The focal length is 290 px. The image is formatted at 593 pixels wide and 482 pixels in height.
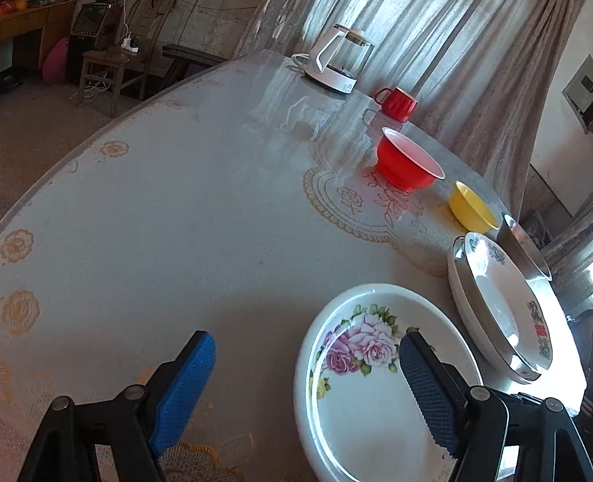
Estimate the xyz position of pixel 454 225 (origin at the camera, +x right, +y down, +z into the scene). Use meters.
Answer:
(0.252, -0.027, 0.405)

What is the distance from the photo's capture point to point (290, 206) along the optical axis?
24.5 cm

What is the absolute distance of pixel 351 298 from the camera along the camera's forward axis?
0.163 meters

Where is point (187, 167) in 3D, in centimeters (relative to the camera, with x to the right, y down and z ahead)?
(-9.2, -6.3, 22.3)

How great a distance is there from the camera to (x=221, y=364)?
0.133m

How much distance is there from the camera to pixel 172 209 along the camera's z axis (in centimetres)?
18.6

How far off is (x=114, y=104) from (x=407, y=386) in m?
2.072

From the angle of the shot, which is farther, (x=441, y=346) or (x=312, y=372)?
(x=441, y=346)

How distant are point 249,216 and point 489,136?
2026mm

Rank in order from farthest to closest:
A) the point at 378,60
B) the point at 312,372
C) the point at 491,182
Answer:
the point at 491,182, the point at 378,60, the point at 312,372

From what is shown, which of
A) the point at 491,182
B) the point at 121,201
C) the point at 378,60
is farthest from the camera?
the point at 491,182

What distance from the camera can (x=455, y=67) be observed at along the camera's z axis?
1.448 m

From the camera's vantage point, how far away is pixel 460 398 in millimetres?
65

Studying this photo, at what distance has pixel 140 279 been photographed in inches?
5.65

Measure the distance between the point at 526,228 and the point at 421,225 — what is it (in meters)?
2.772

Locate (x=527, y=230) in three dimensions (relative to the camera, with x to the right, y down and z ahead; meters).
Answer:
(2.264, -0.139, 2.125)

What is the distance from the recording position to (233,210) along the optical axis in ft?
0.694

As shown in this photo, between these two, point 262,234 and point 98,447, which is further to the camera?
point 262,234

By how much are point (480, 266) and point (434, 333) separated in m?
0.183

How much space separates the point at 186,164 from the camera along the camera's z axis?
0.738ft

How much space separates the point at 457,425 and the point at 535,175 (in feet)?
9.901

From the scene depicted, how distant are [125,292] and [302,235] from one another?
0.139 metres
